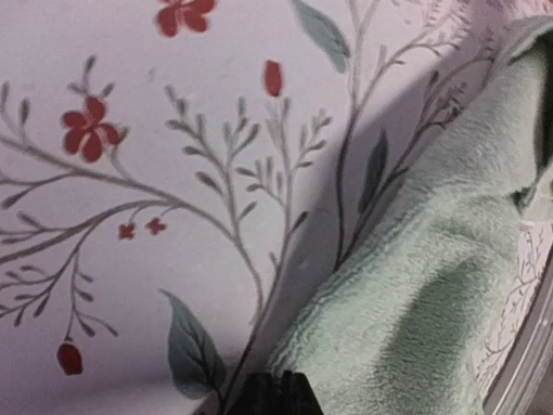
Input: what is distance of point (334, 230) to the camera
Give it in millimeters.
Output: 106 mm
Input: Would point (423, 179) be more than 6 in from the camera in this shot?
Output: no
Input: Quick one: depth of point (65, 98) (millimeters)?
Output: 64 mm
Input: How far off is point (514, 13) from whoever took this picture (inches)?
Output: 7.1 in
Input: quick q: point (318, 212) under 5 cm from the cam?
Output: no
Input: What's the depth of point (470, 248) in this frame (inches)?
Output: 4.5 in
